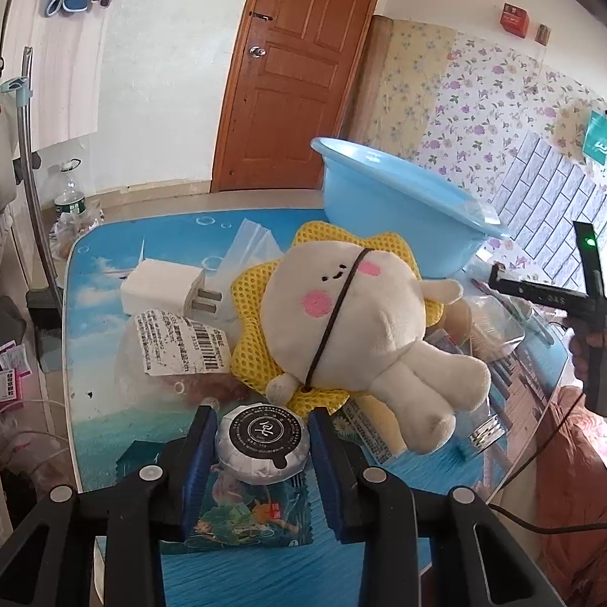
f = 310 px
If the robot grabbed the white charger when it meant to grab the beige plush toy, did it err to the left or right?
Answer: Left.
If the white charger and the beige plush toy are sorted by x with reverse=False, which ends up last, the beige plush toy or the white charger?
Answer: The beige plush toy.
